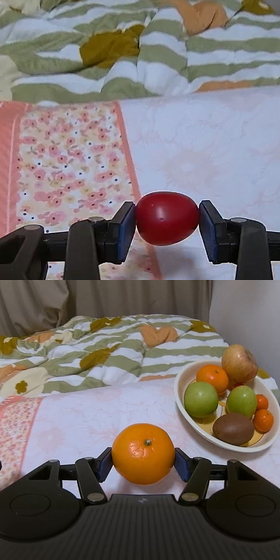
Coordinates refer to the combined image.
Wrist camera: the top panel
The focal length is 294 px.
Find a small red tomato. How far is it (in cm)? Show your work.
Location: (166, 223)
Endpoints: (167, 191), (167, 245)
Apparent size = 245 - 191 = 54 px
Real size ~ 2.8 cm
Distance from the camera = focal length * real size / apparent size = 294 * 2.8 / 54 = 15.2 cm
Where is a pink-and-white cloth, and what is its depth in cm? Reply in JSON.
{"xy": [227, 152], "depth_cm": 29.4}
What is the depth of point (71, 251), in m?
0.082
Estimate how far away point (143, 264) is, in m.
0.207
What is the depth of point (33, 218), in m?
0.215
